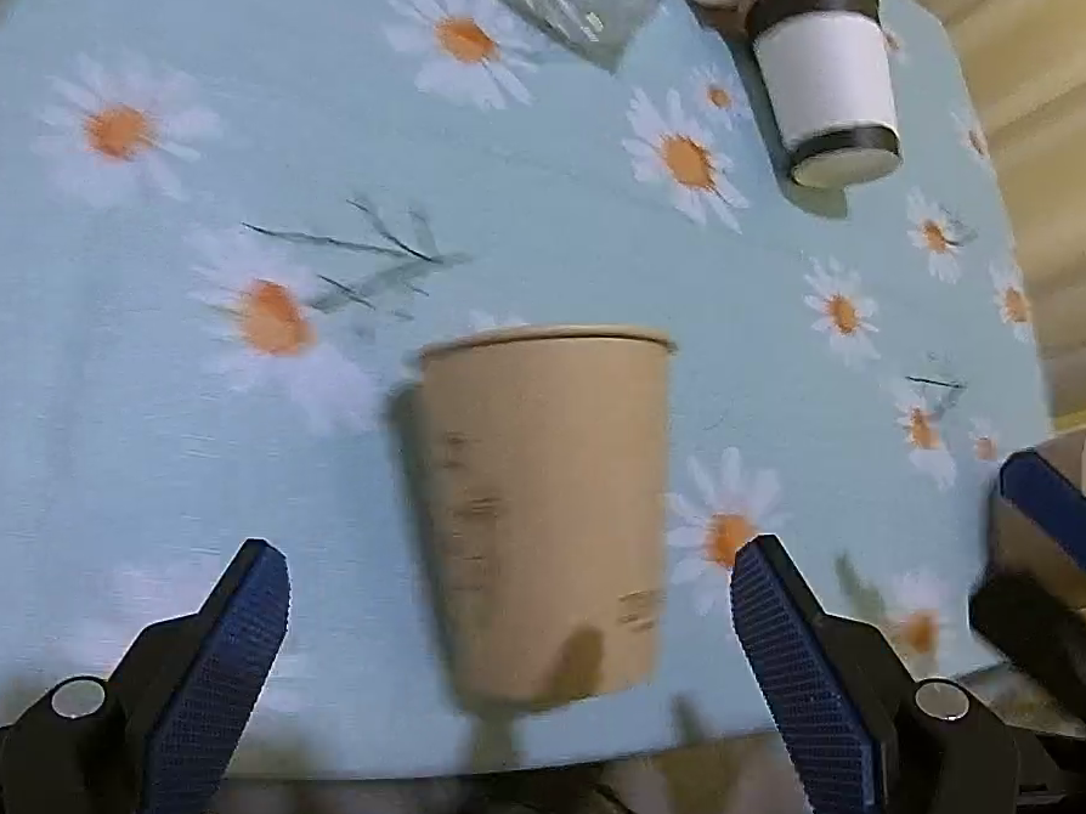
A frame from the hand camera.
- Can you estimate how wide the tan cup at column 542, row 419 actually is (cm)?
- 5.7 centimeters
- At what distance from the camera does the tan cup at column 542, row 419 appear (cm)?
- 16.9 centimeters
